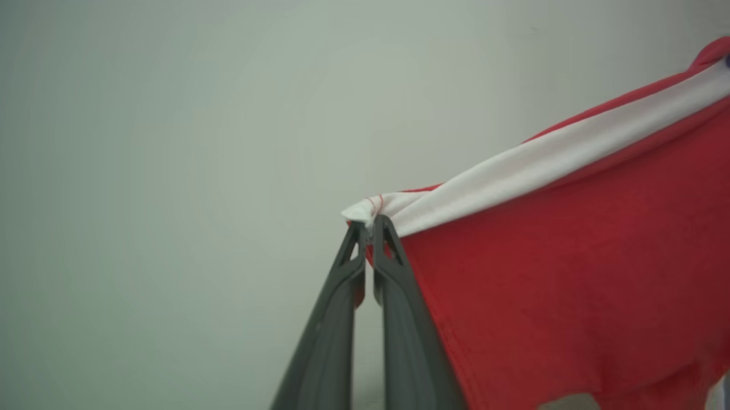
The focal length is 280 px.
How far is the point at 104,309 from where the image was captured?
0.394 meters

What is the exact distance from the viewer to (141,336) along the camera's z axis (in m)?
0.409

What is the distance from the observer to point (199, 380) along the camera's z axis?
1.425 ft

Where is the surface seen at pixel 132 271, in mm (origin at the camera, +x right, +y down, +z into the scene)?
(-341, 111, 402)

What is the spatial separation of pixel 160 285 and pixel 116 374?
156mm

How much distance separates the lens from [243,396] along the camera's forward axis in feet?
1.491

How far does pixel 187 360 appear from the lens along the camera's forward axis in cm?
42.8

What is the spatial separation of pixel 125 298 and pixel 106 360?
0.104 m

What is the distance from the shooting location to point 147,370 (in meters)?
0.414

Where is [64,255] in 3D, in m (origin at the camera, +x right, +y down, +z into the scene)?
(-0.429, 0.084, 0.379)

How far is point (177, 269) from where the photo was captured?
1.376 feet

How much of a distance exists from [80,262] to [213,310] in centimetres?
19.8

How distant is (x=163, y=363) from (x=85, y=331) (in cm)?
12.1

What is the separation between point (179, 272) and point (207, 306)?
0.069 m

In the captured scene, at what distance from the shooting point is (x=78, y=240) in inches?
15.10

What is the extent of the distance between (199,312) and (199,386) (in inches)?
4.94

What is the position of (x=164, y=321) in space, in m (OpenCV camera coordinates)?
(-0.303, 0.190, 0.416)

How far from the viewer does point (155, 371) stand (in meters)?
0.417
